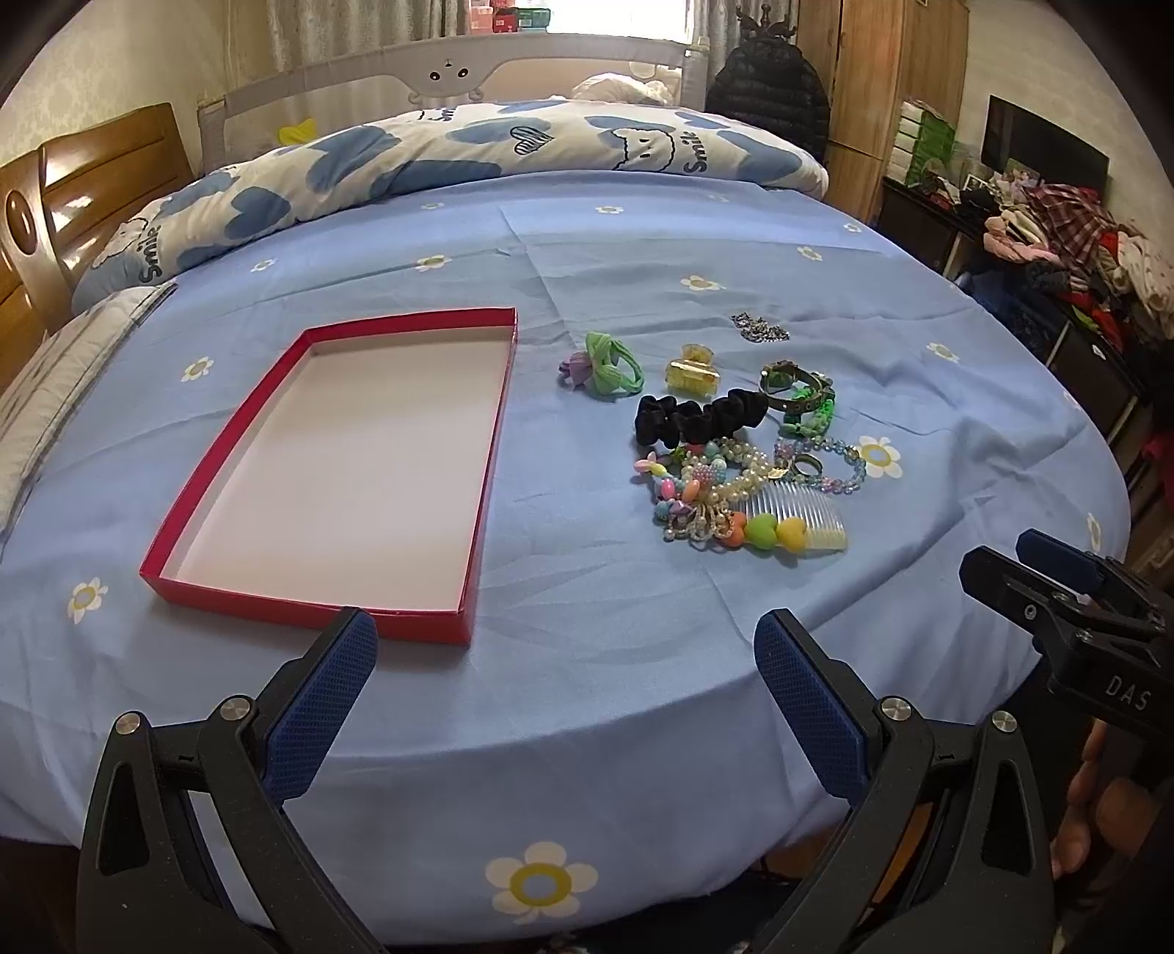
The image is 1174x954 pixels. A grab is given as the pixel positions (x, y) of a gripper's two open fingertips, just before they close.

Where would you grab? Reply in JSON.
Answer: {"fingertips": [[648, 370], [737, 385]]}

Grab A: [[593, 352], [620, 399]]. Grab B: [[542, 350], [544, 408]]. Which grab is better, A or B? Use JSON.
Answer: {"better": "A", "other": "misses"}

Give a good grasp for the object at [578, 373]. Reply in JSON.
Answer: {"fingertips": [[568, 389], [638, 352]]}

